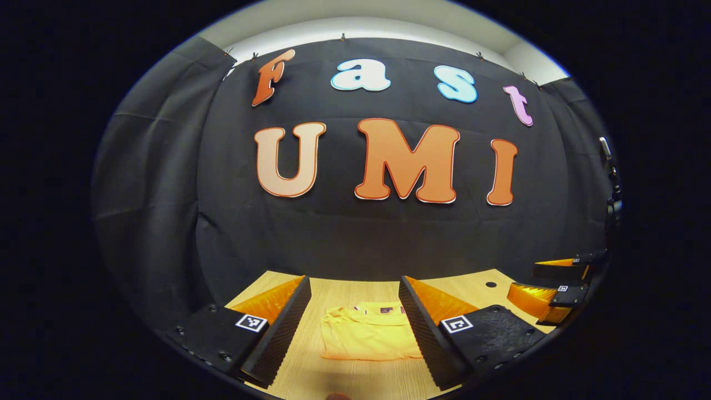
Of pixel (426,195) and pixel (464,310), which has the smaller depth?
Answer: pixel (464,310)
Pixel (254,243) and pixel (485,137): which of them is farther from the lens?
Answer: pixel (254,243)
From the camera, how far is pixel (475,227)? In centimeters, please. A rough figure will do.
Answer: 60
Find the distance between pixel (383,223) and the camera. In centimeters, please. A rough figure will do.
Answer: 64
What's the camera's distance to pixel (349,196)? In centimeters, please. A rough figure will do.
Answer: 63
